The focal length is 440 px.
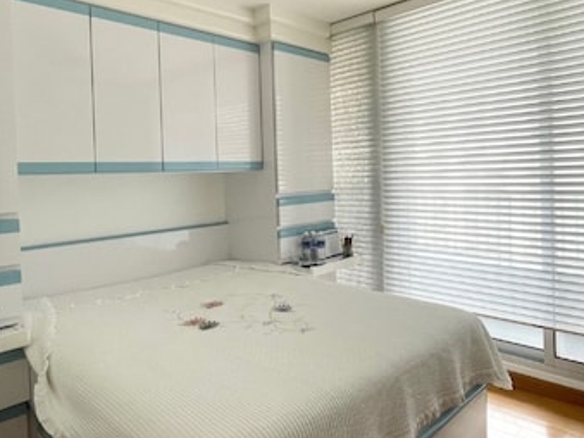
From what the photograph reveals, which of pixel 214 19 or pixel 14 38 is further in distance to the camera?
pixel 214 19

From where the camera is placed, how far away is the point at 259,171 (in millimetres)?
3176

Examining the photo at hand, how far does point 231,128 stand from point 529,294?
2.12 m

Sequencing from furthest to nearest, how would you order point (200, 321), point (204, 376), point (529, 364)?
1. point (529, 364)
2. point (200, 321)
3. point (204, 376)

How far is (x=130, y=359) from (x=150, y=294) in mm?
897

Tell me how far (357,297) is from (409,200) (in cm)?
101

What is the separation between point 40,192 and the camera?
2529 mm

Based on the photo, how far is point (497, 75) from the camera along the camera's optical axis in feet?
8.07

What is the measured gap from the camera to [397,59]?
296 cm

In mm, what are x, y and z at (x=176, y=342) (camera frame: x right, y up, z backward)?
(-440, -472, -1806)

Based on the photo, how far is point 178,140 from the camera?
8.91 ft

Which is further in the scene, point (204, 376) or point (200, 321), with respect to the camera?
point (200, 321)

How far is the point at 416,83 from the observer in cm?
286

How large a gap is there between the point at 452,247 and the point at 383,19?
65.3 inches

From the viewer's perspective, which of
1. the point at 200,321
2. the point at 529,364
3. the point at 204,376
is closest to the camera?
the point at 204,376

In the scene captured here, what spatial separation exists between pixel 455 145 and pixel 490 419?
1575 millimetres

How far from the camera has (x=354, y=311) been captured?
2092mm

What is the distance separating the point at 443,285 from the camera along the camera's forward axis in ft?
9.36

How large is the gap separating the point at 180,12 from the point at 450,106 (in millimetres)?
1797

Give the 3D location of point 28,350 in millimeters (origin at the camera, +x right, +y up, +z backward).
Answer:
(-1115, -550, -2029)

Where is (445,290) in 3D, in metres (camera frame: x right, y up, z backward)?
(1.02, -0.46, -2.85)

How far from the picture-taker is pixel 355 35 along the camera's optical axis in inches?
126

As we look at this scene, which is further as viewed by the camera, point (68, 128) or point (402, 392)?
point (68, 128)
